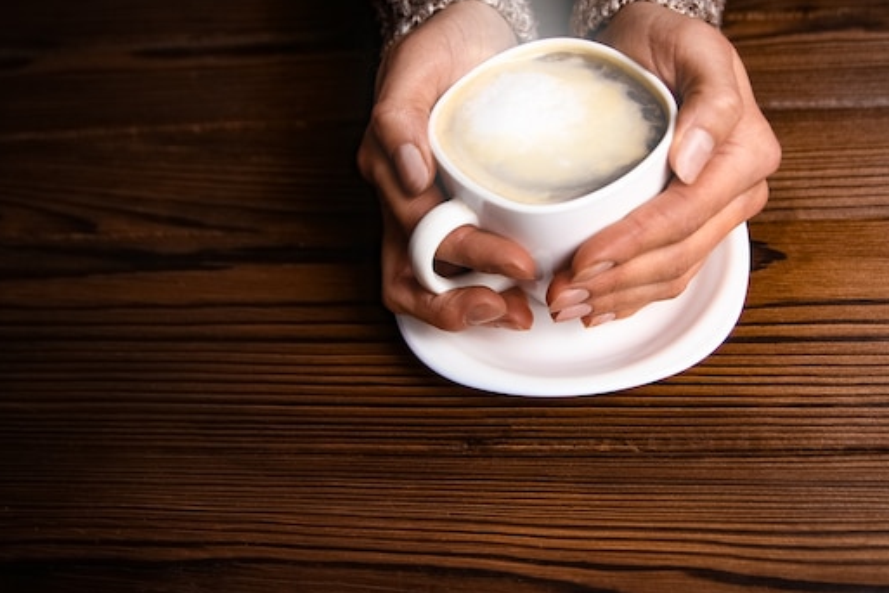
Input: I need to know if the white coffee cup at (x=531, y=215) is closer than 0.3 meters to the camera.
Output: no
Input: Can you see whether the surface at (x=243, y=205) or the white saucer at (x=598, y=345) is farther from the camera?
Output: the surface at (x=243, y=205)
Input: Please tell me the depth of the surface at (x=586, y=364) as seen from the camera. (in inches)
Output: ~24.3 inches
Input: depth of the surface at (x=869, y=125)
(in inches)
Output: ~27.7 inches
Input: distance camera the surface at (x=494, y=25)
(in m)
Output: ~0.708 meters
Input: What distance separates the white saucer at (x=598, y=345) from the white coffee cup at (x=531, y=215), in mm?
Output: ~103 millimeters
